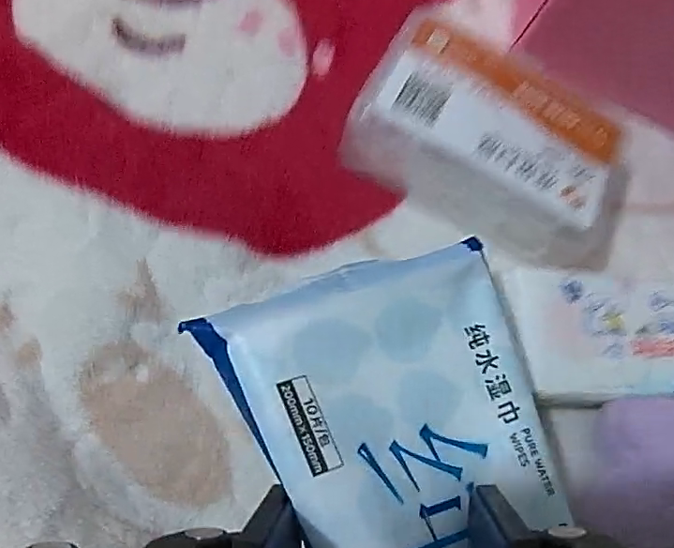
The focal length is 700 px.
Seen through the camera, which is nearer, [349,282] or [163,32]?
[349,282]

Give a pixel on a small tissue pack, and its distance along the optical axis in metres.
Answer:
(627, 343), 0.240 metres

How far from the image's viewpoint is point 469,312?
166 millimetres

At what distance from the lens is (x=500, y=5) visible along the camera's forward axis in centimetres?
30.4

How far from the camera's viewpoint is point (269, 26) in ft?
0.87

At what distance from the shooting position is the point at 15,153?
8.73 inches

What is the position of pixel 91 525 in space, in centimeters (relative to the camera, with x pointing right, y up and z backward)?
(-7.2, -7.1, -18.3)

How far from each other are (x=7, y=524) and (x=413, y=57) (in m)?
0.20

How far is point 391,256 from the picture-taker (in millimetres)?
246

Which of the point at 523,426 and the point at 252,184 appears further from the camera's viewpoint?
the point at 252,184

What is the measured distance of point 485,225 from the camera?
252 mm

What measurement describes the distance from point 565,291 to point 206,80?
0.501 ft

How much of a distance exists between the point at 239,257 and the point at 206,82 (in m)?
0.07

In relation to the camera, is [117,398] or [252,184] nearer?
[117,398]

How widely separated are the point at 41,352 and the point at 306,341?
9.7 cm

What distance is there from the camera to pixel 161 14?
0.26 metres

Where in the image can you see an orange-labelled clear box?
[496,165]

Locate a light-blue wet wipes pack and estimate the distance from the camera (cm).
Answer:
[411, 418], 15.3 cm

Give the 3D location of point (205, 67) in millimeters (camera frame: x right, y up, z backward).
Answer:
(-50, 79, -254)

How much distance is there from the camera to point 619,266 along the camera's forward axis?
0.27 metres
